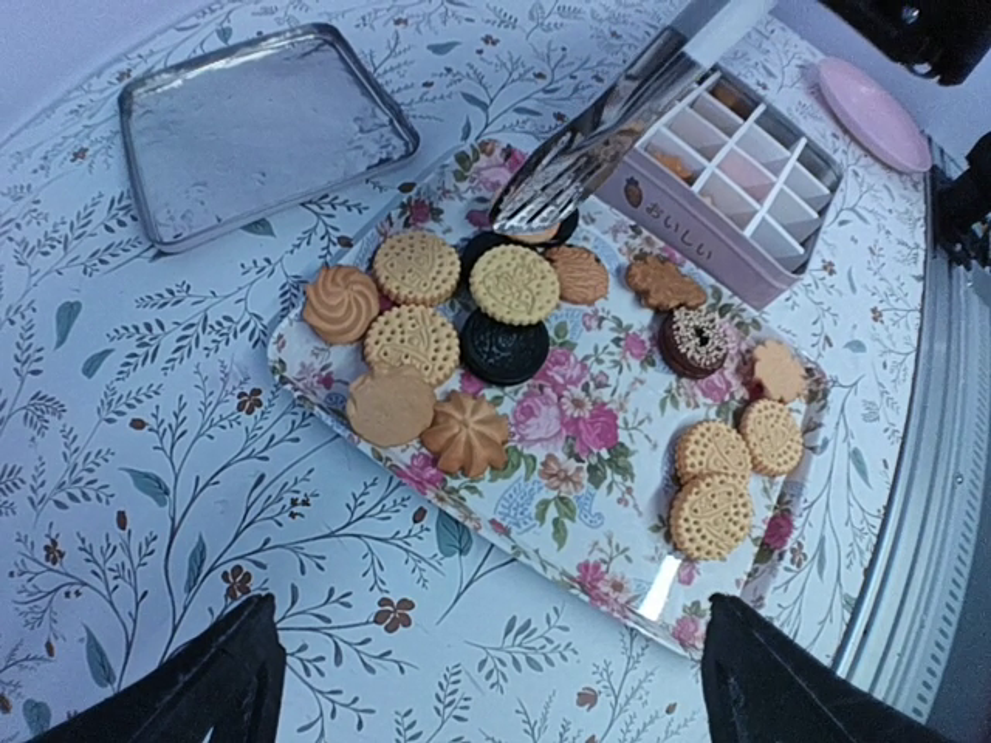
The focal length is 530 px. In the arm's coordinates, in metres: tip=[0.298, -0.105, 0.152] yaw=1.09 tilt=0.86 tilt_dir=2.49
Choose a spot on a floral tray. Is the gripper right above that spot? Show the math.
Floral tray: at (576, 506)
Going straight down, the gripper lands at: (430, 598)
Error right in the picture: about 0.072 m
Error up in the picture: about 0.046 m
Picture right, in the arm's axes = (cos(yaw), sin(yaw)) = (cos(1.09), sin(1.09)) = (0.462, 0.887)
Picture up, in the arm's axes = (-sin(yaw), cos(yaw)) = (-0.887, 0.462)
Move = error right * picture right + error up * picture up = 0.072 * (0.462, 0.887) + 0.046 * (-0.887, 0.462) = (-0.008, 0.085) m
New position = tip + move = (0.298, -0.105) + (-0.008, 0.085) = (0.290, -0.020) m
Length of the move = sqrt((-0.008)^2 + 0.085^2) = 0.085 m
Lined up (within 0.02 m)? 0.085 >= 0.02, so no
